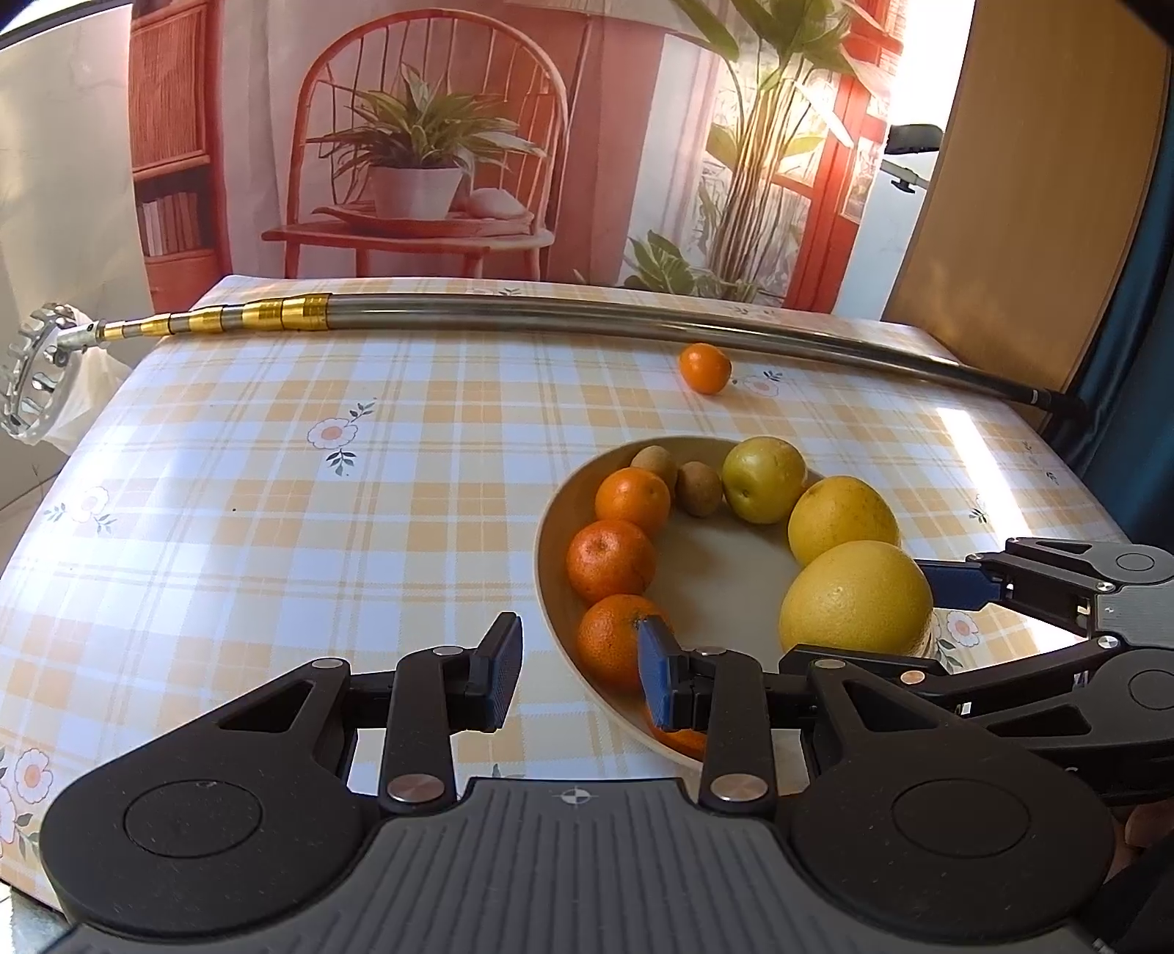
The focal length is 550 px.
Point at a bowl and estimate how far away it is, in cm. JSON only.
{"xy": [723, 571], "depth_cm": 26.2}
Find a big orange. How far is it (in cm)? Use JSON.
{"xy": [633, 494], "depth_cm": 24.7}
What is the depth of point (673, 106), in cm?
63.5
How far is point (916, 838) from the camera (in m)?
0.044
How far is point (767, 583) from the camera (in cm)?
26.0
